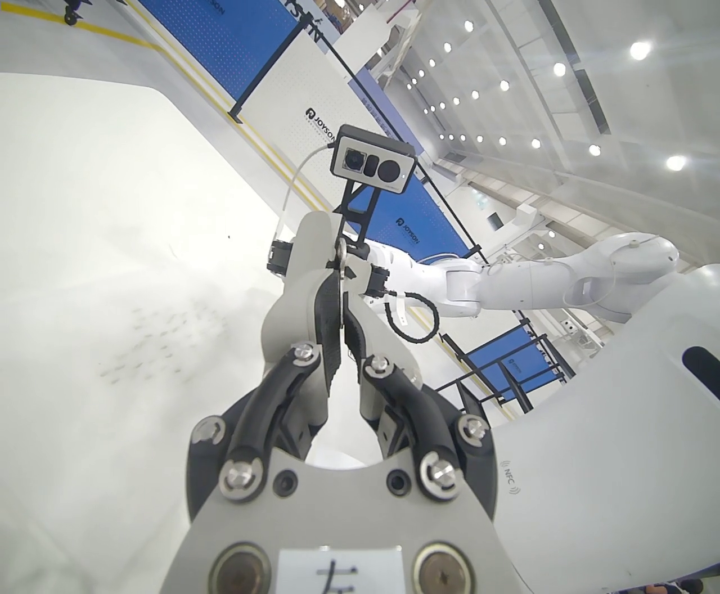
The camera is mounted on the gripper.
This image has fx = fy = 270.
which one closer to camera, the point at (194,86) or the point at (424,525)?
the point at (424,525)
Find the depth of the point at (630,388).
0.9 feet
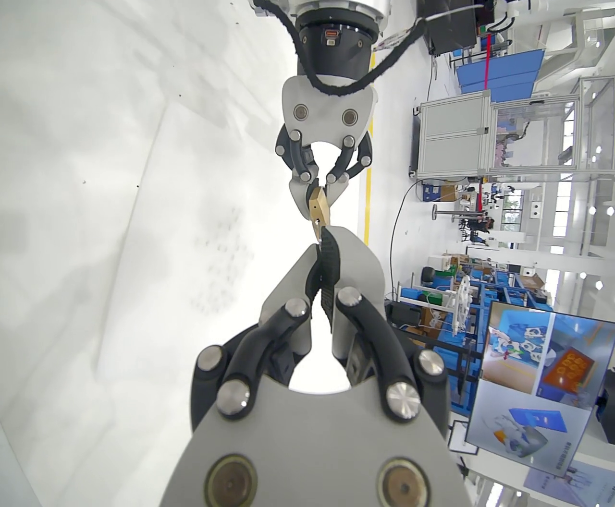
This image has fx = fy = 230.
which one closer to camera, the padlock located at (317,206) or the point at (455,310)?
the padlock located at (317,206)
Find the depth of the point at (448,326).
9.0 feet
